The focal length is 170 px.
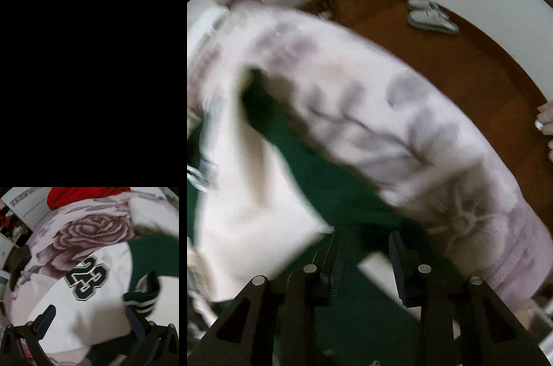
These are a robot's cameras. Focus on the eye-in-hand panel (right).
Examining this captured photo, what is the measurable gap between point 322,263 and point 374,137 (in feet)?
0.284

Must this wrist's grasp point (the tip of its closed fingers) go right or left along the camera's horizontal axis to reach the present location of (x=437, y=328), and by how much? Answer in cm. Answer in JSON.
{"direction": "right", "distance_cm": 2.6}

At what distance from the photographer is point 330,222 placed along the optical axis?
122 millimetres

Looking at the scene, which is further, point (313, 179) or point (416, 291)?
point (313, 179)

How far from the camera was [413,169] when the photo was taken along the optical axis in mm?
116

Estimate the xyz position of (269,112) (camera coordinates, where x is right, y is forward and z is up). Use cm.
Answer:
(-8.9, 12.7, 6.4)

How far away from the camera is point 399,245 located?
97 millimetres

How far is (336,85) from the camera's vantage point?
11.9 centimetres

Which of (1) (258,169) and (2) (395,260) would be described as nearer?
(2) (395,260)

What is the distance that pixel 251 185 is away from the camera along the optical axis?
0.429 ft

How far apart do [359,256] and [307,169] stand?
75 mm

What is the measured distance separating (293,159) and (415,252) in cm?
11.0

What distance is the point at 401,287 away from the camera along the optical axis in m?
0.073

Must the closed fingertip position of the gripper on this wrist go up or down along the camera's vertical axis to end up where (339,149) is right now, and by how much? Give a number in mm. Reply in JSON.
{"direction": "up", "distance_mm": 68}

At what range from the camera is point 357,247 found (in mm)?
118

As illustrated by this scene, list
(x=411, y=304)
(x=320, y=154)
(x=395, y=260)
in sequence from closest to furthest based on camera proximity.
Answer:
(x=411, y=304)
(x=395, y=260)
(x=320, y=154)

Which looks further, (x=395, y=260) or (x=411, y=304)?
(x=395, y=260)

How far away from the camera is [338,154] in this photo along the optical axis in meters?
0.124

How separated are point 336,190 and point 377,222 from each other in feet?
0.121

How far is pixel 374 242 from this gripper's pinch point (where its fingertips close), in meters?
0.011

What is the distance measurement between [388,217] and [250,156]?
0.130 m

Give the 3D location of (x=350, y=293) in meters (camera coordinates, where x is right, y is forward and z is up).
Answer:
(-0.015, 0.116, -0.085)

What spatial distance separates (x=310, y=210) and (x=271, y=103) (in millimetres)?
104

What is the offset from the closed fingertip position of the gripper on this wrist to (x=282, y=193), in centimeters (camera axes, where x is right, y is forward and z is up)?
(-7.0, 0.2, 3.5)

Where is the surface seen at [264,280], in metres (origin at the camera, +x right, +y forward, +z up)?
(-0.052, 0.064, -0.047)

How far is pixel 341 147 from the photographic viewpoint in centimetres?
12.3

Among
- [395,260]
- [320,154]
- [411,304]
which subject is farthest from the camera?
[320,154]
